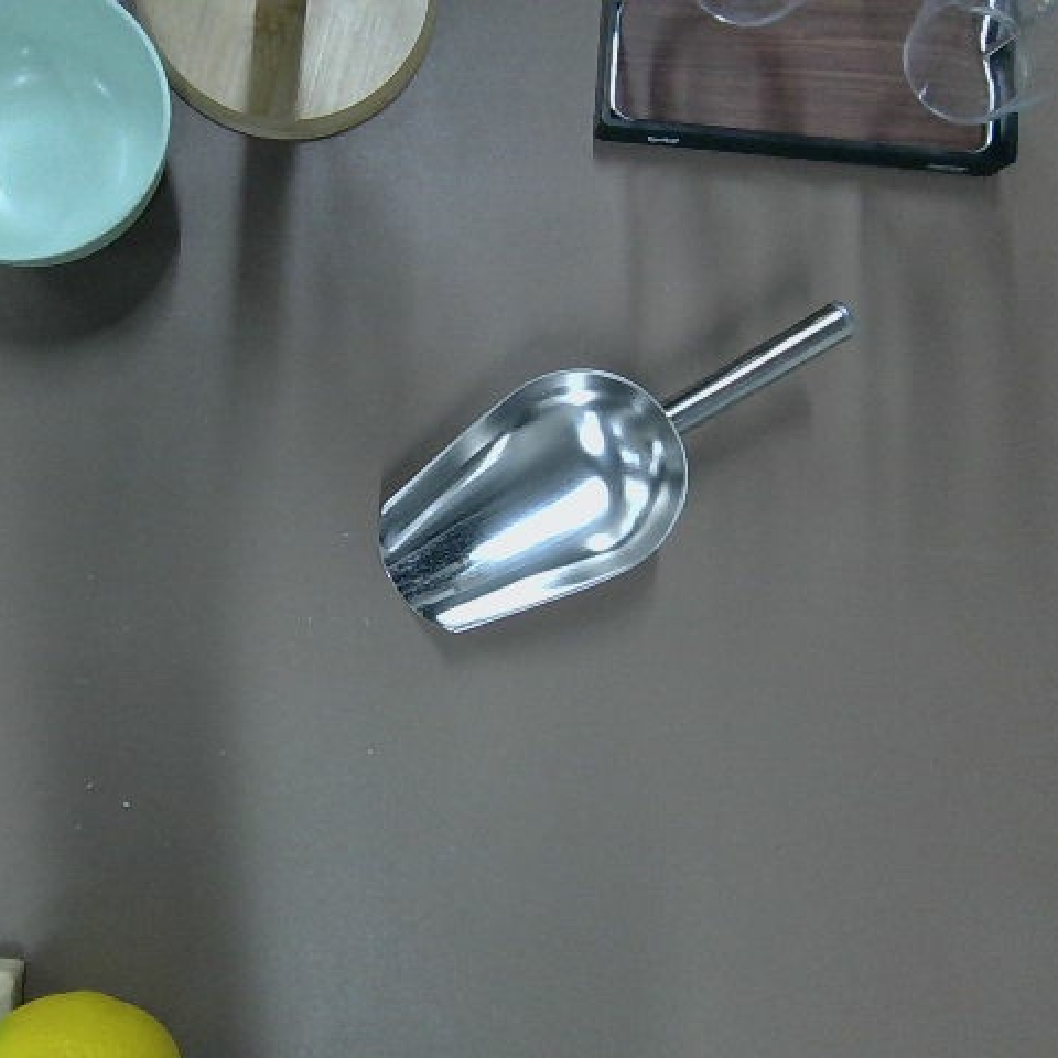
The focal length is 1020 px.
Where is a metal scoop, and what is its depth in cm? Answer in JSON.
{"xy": [563, 486], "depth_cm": 47.7}
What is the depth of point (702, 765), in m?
0.494
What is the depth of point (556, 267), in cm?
50.8
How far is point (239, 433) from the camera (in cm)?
49.7
